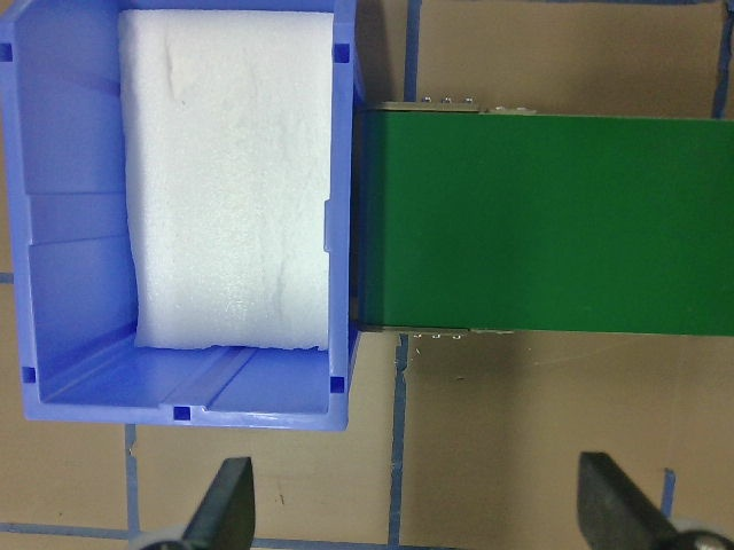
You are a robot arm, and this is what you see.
**Question:** What's the depth of point (72, 21) in this frame?
1) 34.7 cm
2) 89.6 cm
3) 55.8 cm
4) 144.0 cm
**Answer:** 1)

**Question:** Tell me the distance from the camera to point (692, 418).
1) 45.3 cm
2) 82.9 cm
**Answer:** 1)

**Question:** Guess how far point (389, 256) is from the lens.
1) 24.7 cm
2) 16.7 cm
3) 36.6 cm
4) 54.2 cm
**Answer:** 3)

**Question:** Could you tell me how far apart point (110, 382) and point (72, 21) really are?
1) 24.2 cm
2) 103.0 cm
3) 39.2 cm
4) 63.5 cm
**Answer:** 1)

**Question:** Given point (211, 416) and point (217, 526), return the one farther from the camera.
1) point (217, 526)
2) point (211, 416)
**Answer:** 2)

**Question:** Determine whether point (360, 507) or point (110, 382) is closer to the camera.
1) point (110, 382)
2) point (360, 507)
**Answer:** 1)

